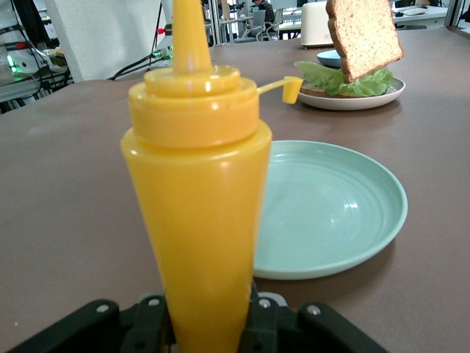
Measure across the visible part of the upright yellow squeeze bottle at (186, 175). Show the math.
Actual size ≈ 4.1 cm
Edge pixels: (125, 161), (262, 193)
Size in pixels = √((262 - 125)² + (193 - 161)²) = 141 px
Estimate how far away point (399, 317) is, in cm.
16.8
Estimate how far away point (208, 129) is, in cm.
7.0
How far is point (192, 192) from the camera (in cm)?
7.2
